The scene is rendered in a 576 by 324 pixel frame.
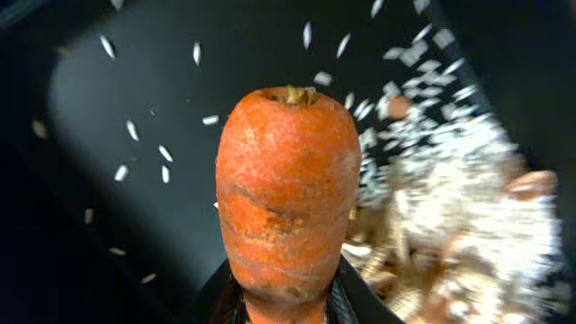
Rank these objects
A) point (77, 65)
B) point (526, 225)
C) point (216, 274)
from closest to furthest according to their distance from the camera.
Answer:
1. point (216, 274)
2. point (77, 65)
3. point (526, 225)

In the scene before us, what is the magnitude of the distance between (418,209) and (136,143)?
0.124m

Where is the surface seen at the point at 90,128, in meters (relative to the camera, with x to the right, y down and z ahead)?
(-0.080, -0.014, 0.116)

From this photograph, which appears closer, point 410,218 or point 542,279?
point 410,218

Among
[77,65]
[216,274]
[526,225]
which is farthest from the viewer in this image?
[526,225]

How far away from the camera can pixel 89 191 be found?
4.71 inches

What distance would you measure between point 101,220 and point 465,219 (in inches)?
6.28

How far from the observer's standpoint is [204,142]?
122 mm

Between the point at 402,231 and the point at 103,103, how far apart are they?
0.441ft

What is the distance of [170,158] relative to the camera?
0.121m

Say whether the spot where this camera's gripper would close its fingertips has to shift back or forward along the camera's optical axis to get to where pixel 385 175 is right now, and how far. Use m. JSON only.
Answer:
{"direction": "forward", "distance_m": 0.034}

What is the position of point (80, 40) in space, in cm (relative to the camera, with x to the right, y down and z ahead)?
(-8.0, -4.8, 11.2)

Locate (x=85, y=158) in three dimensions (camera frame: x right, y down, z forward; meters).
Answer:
(-0.083, -0.002, 0.118)

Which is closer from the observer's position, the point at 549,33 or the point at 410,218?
the point at 549,33

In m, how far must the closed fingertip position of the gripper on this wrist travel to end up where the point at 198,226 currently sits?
0.049

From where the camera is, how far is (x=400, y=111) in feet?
0.423

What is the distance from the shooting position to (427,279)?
0.121 metres

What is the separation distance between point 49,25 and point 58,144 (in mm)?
45

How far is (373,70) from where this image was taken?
126mm

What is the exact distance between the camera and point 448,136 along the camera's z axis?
0.132 meters

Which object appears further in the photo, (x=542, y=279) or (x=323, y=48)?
(x=542, y=279)

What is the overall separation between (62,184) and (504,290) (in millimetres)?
204

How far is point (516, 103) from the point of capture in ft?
0.393

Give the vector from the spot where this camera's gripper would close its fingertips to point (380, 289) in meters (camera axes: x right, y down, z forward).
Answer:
(0.039, 0.019, 0.027)

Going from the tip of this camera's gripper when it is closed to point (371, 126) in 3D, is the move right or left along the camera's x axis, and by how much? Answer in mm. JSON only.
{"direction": "right", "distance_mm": 37}

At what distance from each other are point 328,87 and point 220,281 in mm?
88

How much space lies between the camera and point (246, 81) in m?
0.120
